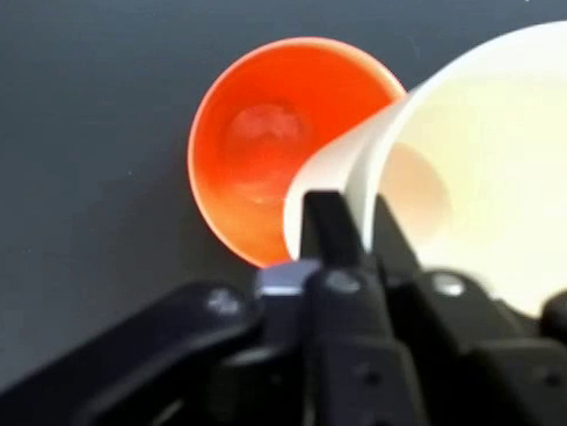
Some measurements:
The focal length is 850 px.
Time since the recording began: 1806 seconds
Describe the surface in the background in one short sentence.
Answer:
It is a plain, dark grey surface.
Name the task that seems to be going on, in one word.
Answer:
Pouring
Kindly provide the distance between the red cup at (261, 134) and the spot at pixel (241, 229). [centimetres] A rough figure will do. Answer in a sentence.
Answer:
distance from the red cup at (261, 134) to the spot at pixel (241, 229) is roughly 8 cm
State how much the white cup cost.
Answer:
The photo can't show what the white cup cost, so I can't tell.
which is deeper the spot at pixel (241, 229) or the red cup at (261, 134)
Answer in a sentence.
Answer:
Comparing how far the spot at pixel (241, 229) and the red cup at (261, 134) are from the camera, the farther is the red cup at (261, 134).
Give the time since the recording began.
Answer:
1806 seconds
